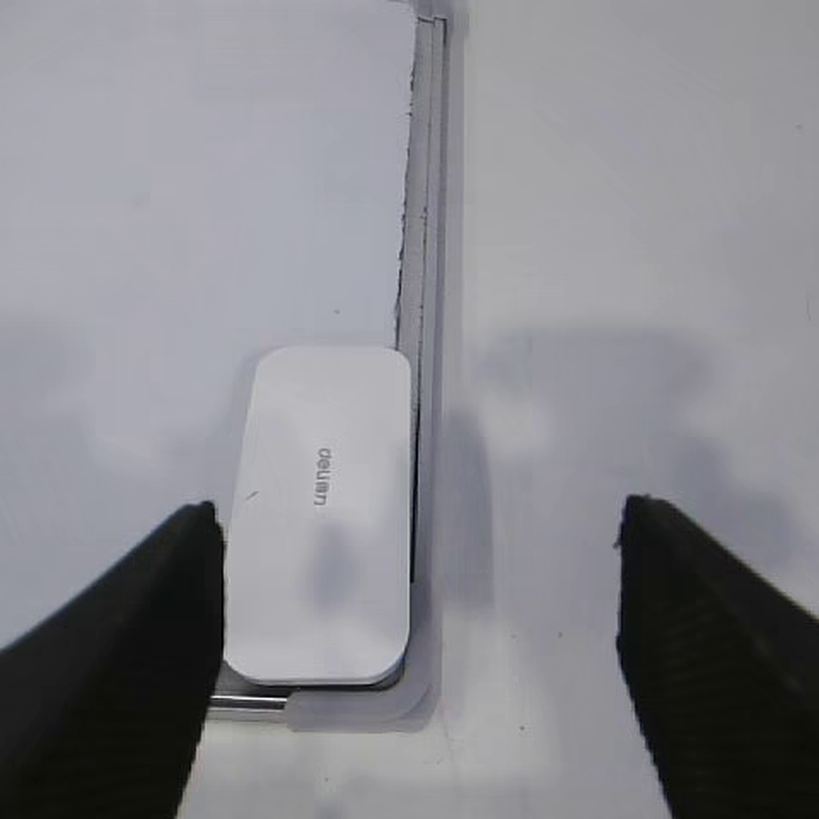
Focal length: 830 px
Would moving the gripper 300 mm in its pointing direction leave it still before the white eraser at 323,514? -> no
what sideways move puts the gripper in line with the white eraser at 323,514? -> 30 mm to the left
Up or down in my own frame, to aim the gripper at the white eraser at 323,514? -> down
